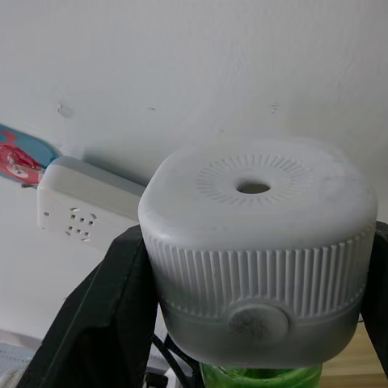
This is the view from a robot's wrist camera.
Input: how wide would u say the mosquito repellent heater seen at (255, 243) is
Output: Probably around 5.0 cm.
Input: Quick one: depth of the mosquito repellent heater seen at (255, 243)?
Output: The camera is 6.2 cm from the mosquito repellent heater seen at (255, 243).
